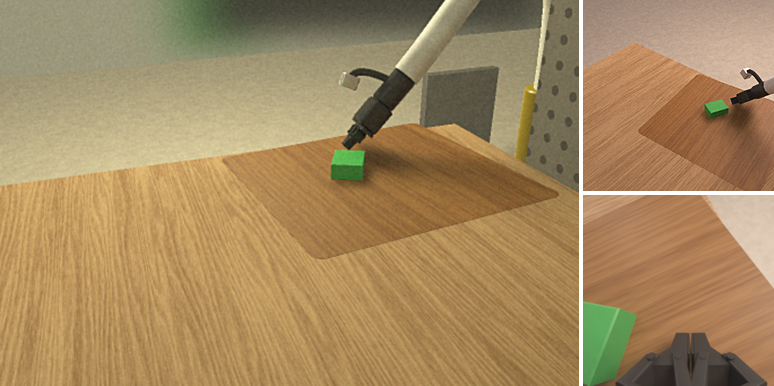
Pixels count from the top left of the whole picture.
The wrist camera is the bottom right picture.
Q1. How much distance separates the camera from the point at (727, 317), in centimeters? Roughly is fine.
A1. Roughly 11 centimeters.

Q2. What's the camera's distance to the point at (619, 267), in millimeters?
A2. Approximately 161 millimeters.

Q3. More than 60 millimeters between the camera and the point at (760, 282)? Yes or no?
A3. yes

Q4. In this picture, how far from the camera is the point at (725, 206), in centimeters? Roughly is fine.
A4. 123 centimeters.

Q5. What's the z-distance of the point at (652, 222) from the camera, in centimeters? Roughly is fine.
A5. 18 centimeters, roughly.

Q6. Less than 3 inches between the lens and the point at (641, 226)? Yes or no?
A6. no

